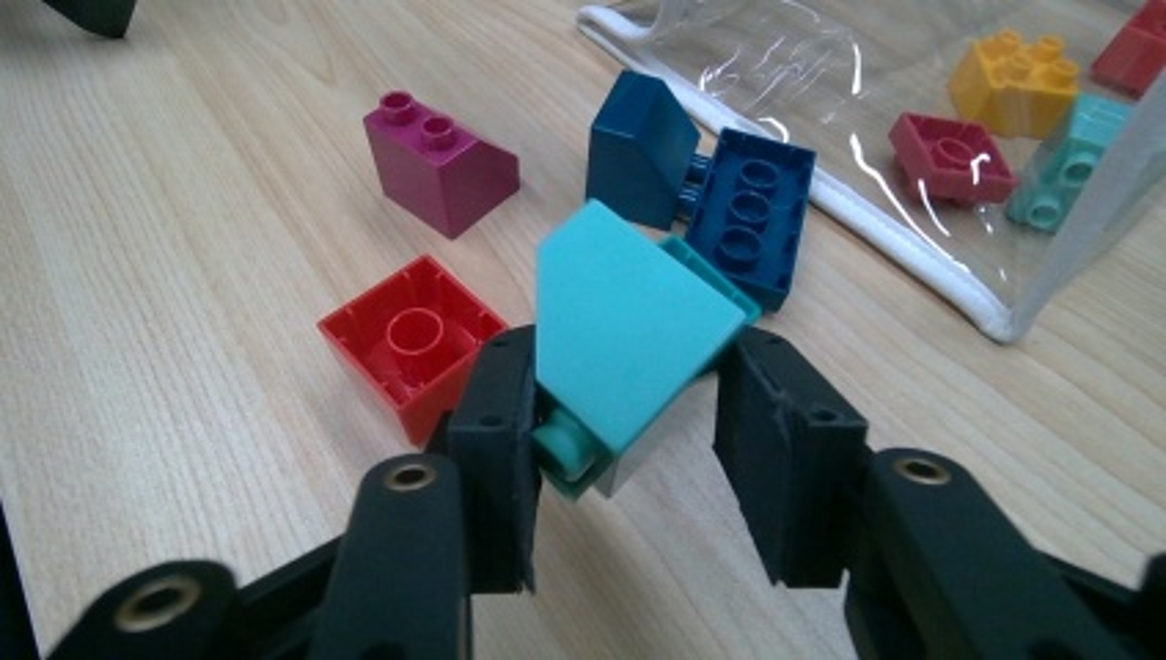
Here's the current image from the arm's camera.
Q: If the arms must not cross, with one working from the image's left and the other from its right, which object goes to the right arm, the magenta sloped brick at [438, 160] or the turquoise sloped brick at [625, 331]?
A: The turquoise sloped brick.
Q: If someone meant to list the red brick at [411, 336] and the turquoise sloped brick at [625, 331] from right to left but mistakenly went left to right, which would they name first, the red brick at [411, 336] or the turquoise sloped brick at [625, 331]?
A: The red brick.
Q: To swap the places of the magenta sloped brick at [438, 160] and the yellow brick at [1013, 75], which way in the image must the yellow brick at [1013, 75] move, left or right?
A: Left.
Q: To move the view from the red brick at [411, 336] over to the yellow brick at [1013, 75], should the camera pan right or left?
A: Right.
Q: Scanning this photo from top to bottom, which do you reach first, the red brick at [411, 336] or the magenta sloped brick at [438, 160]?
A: The magenta sloped brick.
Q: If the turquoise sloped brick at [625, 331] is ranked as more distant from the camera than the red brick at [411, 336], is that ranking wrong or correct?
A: Wrong.
